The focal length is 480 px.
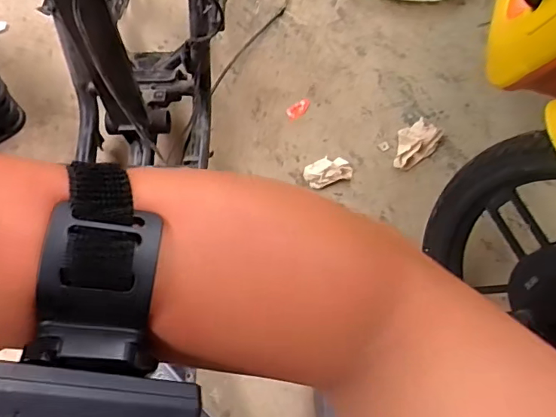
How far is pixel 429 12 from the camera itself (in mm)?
1042

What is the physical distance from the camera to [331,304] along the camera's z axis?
0.18 m

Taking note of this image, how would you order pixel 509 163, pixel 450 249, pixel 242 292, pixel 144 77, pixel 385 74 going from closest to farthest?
pixel 242 292, pixel 509 163, pixel 450 249, pixel 144 77, pixel 385 74

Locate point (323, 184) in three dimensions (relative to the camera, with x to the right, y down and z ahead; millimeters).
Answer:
(81, -43, 846)

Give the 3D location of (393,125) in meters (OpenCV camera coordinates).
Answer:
(0.219, -0.158, 0.902)

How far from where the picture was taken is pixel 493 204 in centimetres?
60.2

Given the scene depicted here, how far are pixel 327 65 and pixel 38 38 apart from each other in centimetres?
63.9

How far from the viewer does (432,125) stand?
872 mm

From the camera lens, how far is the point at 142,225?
16.2cm

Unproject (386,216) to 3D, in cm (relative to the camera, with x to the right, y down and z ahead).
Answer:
(18.9, 1.4, 83.4)

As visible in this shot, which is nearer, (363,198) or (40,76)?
(363,198)

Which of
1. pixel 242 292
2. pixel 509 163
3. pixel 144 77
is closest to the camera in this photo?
pixel 242 292

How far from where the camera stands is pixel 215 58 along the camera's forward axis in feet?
3.24

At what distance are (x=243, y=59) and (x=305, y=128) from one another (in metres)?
0.21

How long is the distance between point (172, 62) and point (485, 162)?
578 mm

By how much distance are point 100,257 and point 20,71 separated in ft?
3.37

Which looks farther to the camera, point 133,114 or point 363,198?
point 363,198

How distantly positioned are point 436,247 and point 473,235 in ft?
0.71

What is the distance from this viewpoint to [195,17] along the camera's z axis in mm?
743

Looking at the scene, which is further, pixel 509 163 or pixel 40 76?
pixel 40 76

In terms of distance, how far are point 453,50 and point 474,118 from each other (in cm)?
20.4

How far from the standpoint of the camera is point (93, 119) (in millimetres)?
836

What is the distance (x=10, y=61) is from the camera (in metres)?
1.02
